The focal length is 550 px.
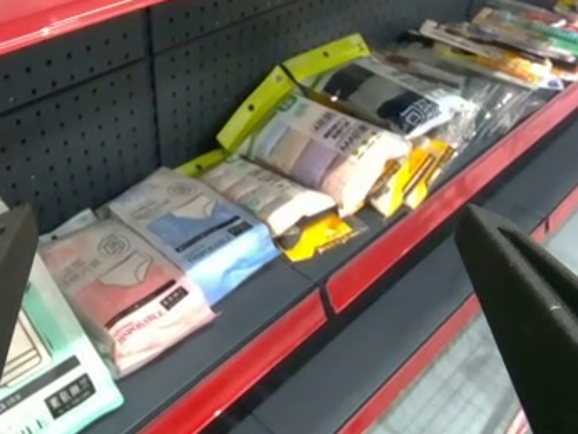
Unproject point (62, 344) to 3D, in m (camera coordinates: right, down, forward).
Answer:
(-0.206, 0.116, 0.473)

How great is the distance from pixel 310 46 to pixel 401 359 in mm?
580

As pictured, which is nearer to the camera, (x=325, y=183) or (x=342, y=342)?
(x=325, y=183)

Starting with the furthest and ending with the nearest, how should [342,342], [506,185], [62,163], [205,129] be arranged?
[506,185]
[342,342]
[205,129]
[62,163]

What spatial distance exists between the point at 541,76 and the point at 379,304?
0.502 m

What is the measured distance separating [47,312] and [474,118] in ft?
2.270

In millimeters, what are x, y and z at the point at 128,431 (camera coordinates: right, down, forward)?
(-148, 198, 483)

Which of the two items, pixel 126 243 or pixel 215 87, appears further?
pixel 215 87

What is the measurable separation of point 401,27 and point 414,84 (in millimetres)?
334

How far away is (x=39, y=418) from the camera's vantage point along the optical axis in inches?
17.48

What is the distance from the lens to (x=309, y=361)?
1025 millimetres

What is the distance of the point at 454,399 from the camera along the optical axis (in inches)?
44.81

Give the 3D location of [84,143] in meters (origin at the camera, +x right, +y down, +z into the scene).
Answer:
(-0.259, -0.093, 0.671)

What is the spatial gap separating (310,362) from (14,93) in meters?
0.692

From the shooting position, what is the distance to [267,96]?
82.4 centimetres

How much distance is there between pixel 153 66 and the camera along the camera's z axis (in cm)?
70.0

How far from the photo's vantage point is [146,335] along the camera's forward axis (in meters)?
0.526

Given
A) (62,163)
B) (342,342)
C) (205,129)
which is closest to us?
(62,163)

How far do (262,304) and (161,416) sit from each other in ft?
0.550

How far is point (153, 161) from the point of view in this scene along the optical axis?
77.7 cm

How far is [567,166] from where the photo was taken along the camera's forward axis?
1.542m

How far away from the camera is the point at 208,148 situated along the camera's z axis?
845 mm

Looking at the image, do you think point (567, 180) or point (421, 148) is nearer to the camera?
point (421, 148)
